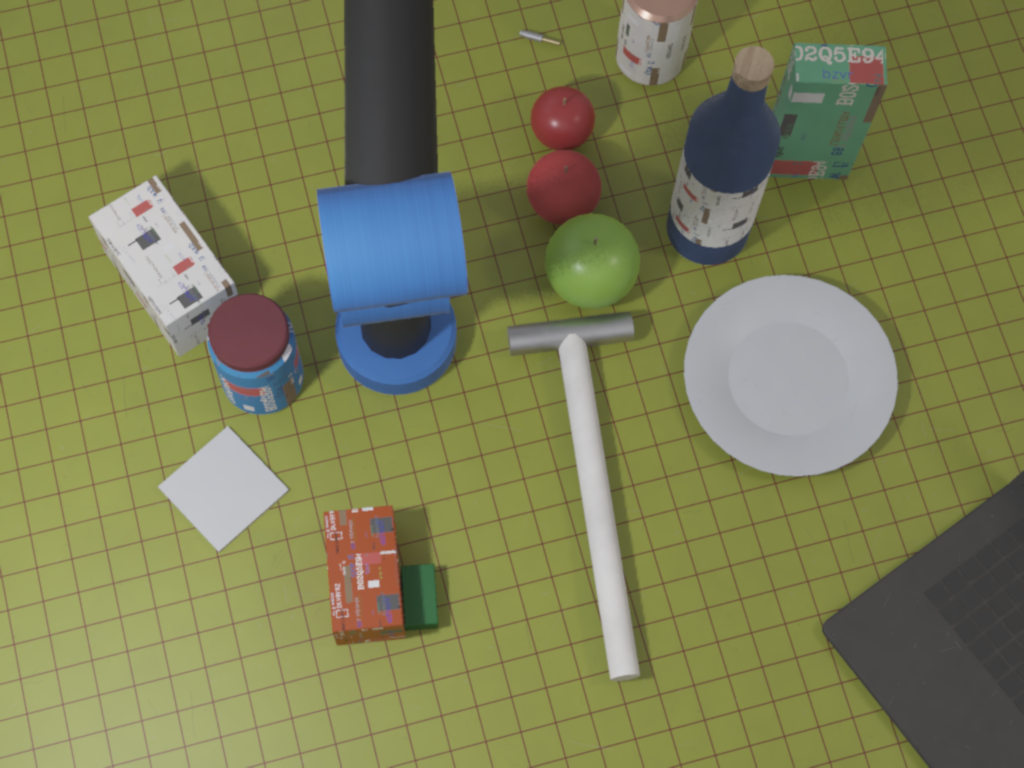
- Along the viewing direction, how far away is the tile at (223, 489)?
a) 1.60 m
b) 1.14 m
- a) 1.60 m
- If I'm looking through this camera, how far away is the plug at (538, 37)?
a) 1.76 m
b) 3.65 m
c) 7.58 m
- a) 1.76 m
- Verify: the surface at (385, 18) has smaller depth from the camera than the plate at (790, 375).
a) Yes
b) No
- a) Yes
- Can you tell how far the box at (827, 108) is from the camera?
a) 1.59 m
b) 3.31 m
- a) 1.59 m
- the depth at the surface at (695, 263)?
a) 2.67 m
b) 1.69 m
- b) 1.69 m
